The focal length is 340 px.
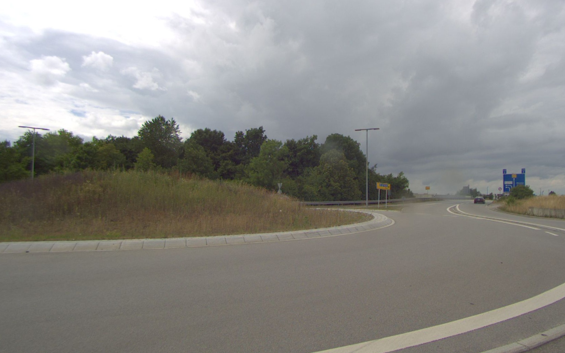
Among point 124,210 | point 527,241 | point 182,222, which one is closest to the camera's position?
point 527,241

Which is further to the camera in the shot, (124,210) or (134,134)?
(134,134)

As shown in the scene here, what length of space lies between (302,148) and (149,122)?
29556 millimetres

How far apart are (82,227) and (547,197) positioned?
40656mm

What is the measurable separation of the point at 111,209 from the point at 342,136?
5727 cm

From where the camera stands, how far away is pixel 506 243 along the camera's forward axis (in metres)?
9.38

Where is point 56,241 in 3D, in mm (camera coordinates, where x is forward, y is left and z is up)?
(8441, 5507, -1521)

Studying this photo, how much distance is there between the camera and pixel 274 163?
1856 inches

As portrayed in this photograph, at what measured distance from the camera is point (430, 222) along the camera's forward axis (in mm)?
15009

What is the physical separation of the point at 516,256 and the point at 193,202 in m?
12.7

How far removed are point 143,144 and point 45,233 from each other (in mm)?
55496

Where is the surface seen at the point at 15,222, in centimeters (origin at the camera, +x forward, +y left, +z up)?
(1279, 982, -162)

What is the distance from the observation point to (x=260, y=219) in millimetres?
14510

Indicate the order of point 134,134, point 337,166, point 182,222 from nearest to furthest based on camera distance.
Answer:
point 182,222
point 337,166
point 134,134

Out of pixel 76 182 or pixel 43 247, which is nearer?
pixel 43 247

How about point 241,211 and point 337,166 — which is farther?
point 337,166

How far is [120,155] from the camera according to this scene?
5649 cm

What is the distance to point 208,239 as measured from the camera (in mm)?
9078

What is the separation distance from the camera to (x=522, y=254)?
25.4ft

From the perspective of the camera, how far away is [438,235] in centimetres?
1070

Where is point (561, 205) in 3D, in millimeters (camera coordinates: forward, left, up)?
(28387, -24003, -2427)

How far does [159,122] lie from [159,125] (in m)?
2.15

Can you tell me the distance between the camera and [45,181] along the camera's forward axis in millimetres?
16223
